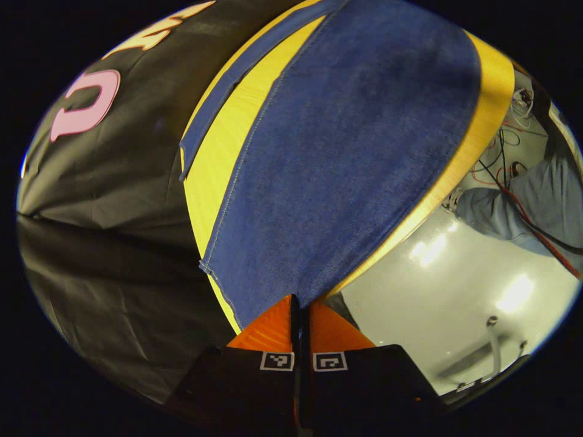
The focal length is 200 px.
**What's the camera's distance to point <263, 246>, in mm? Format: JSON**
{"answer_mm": 187}

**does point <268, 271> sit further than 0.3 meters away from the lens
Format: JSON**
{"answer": false}

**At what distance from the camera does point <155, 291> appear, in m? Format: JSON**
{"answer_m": 0.544}

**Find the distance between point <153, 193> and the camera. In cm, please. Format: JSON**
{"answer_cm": 69.6}

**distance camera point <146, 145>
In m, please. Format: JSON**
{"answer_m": 0.566}

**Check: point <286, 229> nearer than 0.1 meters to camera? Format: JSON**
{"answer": false}

